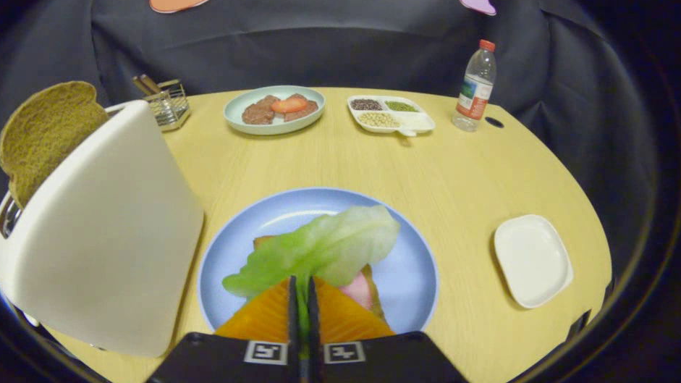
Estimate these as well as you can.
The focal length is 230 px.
Between the spot at (x=427, y=202) and the spot at (x=254, y=61), the nearer to the camera turns out to be the spot at (x=427, y=202).
The distance between the lens and the spot at (x=283, y=45) is 54.7 centimeters.
Taking the spot at (x=190, y=322) as the reference, the spot at (x=235, y=93) is farther away by 38.1 centimeters.
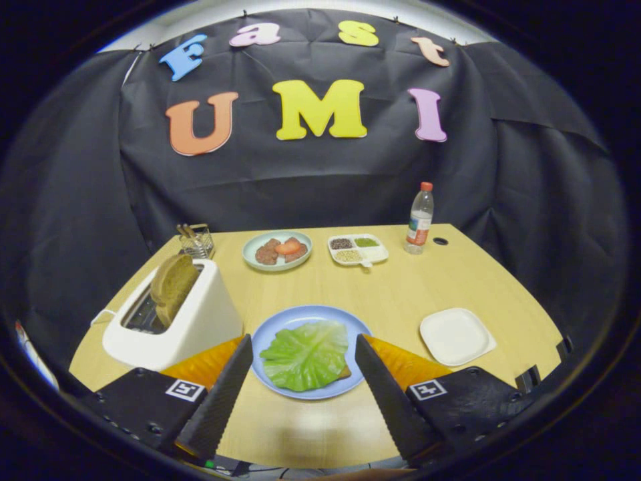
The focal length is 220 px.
Between the spot at (x=246, y=218) and the spot at (x=443, y=292), the nearer to the camera turns out to be the spot at (x=443, y=292).
The distance between the lens and the spot at (x=352, y=209) is 89.9 centimeters.
